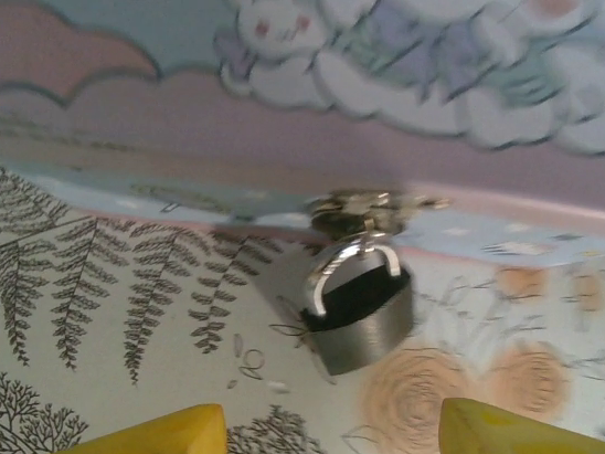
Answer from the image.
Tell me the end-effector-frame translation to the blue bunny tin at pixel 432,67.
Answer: right 16 mm; up 70 mm; forward 9 mm
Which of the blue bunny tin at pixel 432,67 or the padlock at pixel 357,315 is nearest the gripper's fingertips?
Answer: the padlock
